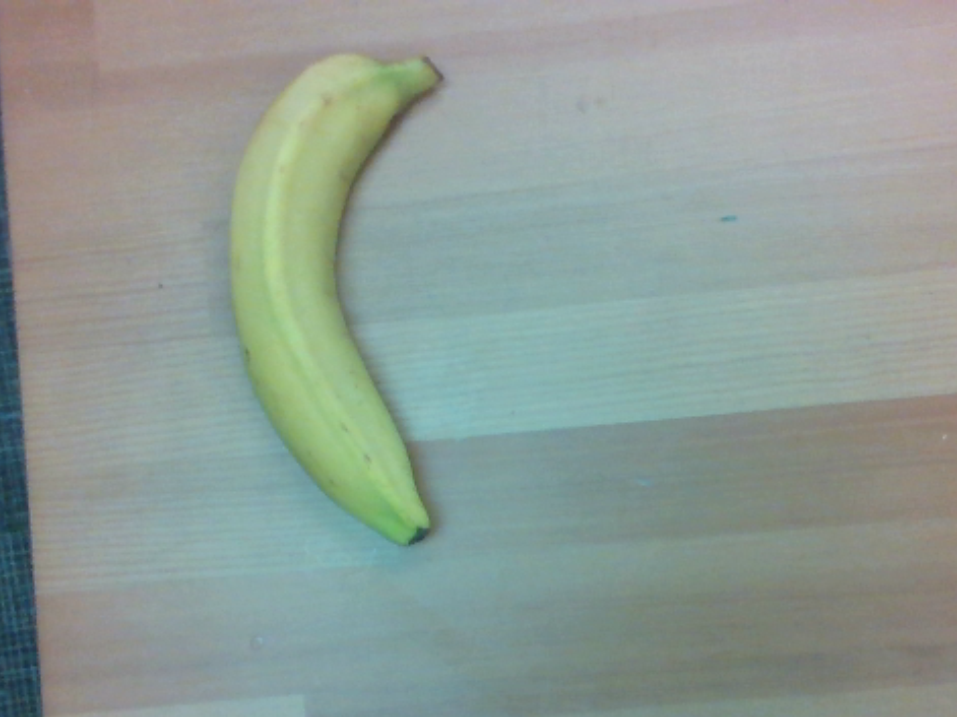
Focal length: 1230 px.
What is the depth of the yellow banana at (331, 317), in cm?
42.3
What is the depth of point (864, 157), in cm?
43.8
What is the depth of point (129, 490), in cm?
44.3
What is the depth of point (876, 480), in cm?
43.2
